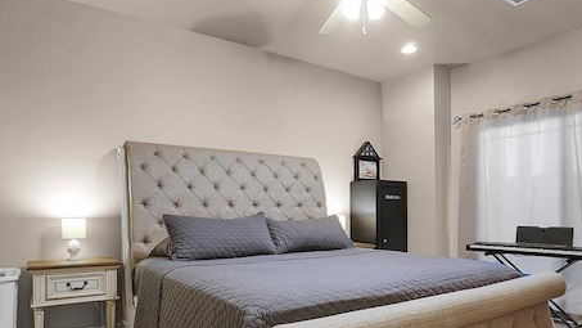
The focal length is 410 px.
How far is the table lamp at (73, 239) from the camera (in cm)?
291.2
